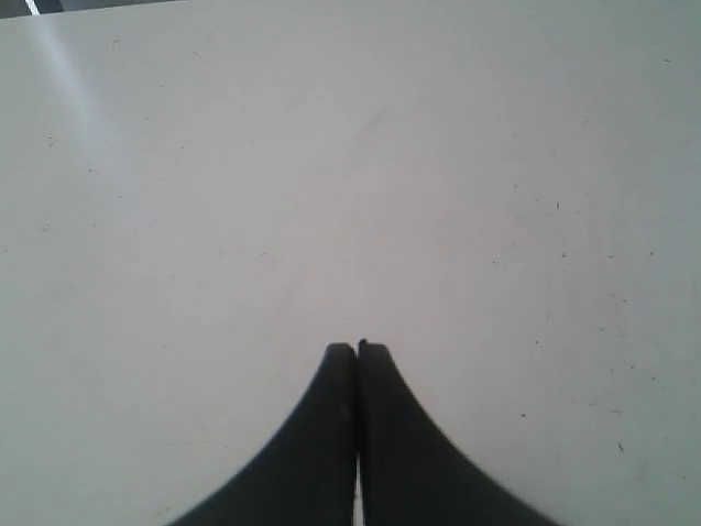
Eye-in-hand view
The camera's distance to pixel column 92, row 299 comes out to 30.8 centimetres.
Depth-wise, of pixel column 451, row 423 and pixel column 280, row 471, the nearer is pixel column 280, row 471.
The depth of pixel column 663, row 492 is 21.6 centimetres.
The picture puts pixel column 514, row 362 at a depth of 25.9 centimetres.
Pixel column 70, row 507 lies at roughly 23.1 centimetres from the camera.
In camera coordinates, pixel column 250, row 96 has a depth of 46.3 centimetres.
